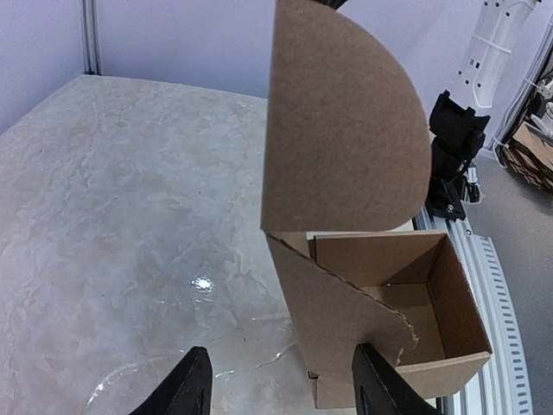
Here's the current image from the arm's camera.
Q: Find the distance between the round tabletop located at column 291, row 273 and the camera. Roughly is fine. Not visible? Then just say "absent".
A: absent
